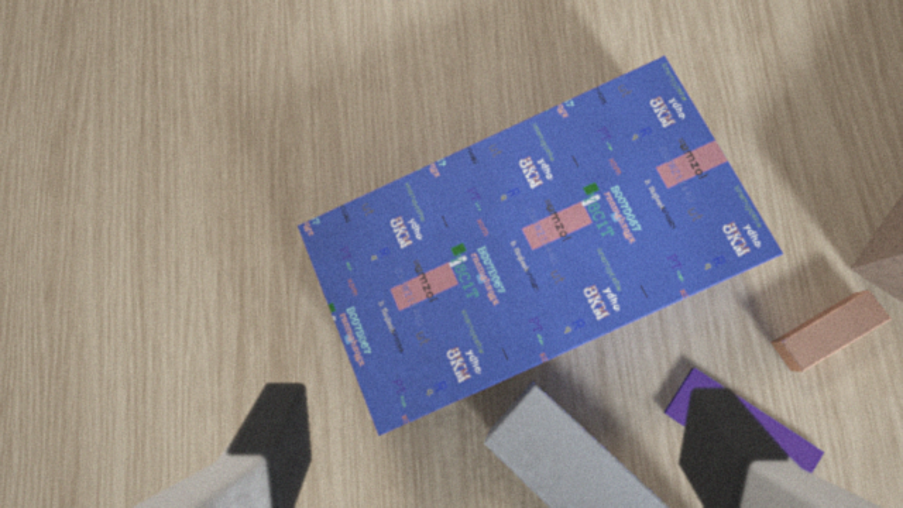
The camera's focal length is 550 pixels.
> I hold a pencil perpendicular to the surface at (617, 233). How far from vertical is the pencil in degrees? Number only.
0
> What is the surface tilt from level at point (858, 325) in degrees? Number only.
0
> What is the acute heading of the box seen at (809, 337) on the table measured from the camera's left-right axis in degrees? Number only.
30
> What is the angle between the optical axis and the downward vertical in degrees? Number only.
13
